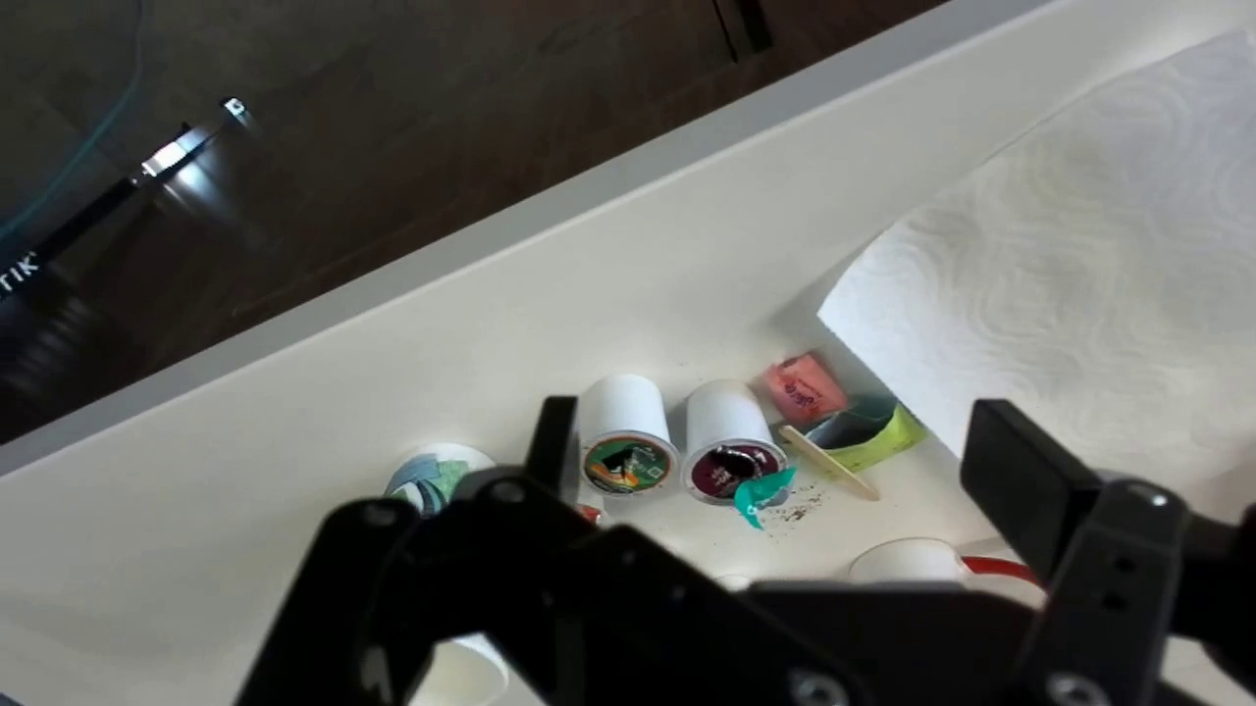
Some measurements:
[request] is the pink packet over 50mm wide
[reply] No
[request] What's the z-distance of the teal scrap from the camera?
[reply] Approx. 341mm
